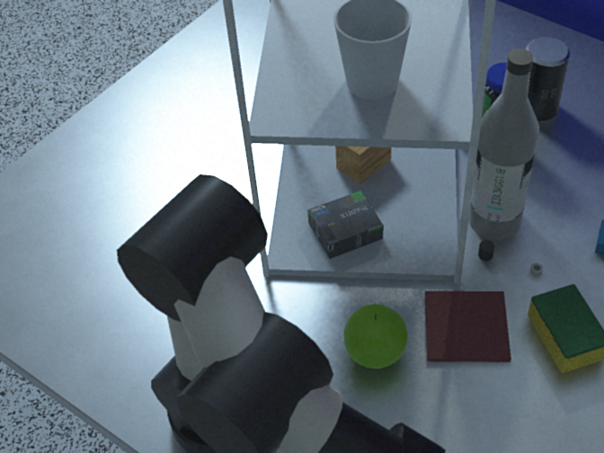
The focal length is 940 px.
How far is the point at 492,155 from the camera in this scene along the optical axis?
3.916 feet

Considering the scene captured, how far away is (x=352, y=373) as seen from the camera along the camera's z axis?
1.188 m

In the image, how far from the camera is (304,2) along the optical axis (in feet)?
4.101

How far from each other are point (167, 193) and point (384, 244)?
13.36 inches

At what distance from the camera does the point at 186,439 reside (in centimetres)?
110.6

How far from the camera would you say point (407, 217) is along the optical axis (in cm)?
133.3

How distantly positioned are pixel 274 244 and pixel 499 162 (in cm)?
33.4

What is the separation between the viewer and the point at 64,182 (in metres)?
1.432

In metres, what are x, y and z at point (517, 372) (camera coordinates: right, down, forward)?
(0.273, 0.185, 1.175)

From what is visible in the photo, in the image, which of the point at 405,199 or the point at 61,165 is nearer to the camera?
the point at 405,199

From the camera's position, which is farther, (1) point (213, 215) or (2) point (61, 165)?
(2) point (61, 165)

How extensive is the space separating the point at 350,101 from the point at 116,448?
108.2 centimetres

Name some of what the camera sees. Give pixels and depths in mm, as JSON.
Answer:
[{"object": "bottle", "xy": [505, 155], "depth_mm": 1184}, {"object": "box", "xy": [345, 224], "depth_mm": 1290}, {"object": "cap", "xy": [486, 250], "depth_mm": 1277}]

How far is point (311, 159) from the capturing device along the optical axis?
4.649ft

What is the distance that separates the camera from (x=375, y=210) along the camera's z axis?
1344mm

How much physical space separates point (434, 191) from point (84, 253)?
511 mm

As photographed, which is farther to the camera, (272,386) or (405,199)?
(405,199)

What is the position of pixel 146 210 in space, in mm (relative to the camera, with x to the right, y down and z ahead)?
(-228, -23, 1386)
